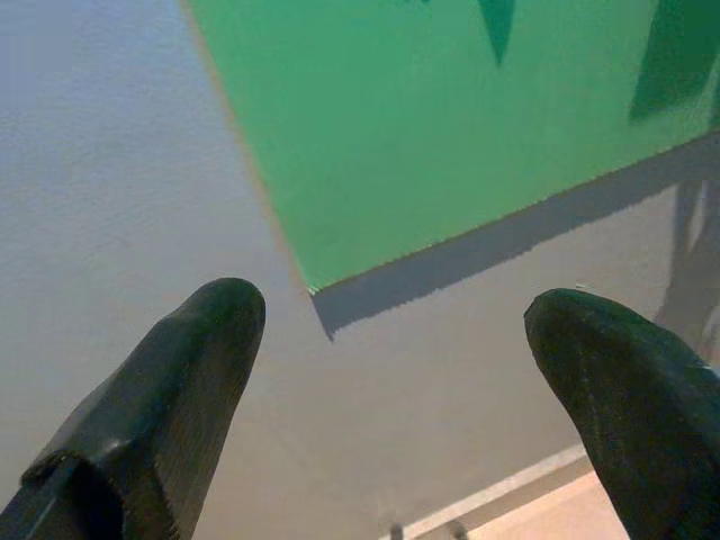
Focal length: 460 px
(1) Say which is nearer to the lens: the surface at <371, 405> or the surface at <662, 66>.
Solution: surface at <662, 66>
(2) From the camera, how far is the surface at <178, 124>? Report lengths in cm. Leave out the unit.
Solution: 21.6
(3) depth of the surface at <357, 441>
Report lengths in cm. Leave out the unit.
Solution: 45.5
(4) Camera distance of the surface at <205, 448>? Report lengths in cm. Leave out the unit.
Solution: 7.4
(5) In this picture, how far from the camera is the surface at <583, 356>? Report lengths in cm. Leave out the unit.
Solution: 8.2
